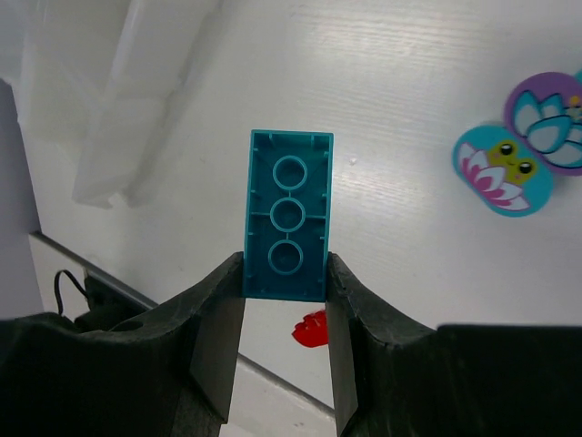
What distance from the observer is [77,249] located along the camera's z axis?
0.618 meters

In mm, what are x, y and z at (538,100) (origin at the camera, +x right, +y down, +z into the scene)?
(132, -64, 194)

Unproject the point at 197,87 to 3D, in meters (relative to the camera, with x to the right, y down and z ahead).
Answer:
(-0.102, -0.132, 0.363)

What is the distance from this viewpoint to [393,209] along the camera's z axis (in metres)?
0.290

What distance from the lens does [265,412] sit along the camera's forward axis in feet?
1.498

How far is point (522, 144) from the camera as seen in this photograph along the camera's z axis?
0.204 m

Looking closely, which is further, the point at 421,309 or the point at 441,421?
the point at 421,309

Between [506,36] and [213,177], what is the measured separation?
0.287 m

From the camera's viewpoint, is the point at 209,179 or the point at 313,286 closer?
the point at 313,286

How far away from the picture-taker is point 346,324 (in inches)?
3.10

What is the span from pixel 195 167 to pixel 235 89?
4.18 inches

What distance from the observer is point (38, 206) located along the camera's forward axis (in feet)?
2.138

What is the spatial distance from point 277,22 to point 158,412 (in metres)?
0.304

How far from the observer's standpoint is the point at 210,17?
329mm

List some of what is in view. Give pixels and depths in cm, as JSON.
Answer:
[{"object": "teal brick", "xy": [288, 218], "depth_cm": 13.3}]

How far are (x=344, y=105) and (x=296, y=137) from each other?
169 millimetres

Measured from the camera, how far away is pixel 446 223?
0.886ft

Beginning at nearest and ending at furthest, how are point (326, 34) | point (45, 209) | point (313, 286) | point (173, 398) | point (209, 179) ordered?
point (173, 398)
point (313, 286)
point (326, 34)
point (209, 179)
point (45, 209)
